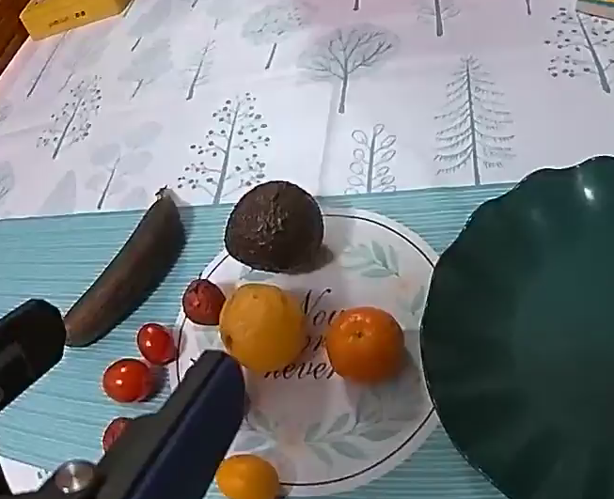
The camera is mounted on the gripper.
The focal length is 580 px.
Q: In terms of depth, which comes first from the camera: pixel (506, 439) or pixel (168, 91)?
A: pixel (506, 439)
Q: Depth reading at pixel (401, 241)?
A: 0.388 m
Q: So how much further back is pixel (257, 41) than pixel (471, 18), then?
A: 0.075 m
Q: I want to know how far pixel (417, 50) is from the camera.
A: 0.490 m
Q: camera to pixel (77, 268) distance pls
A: 0.471 m
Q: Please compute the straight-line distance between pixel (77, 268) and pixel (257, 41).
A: 0.288 m
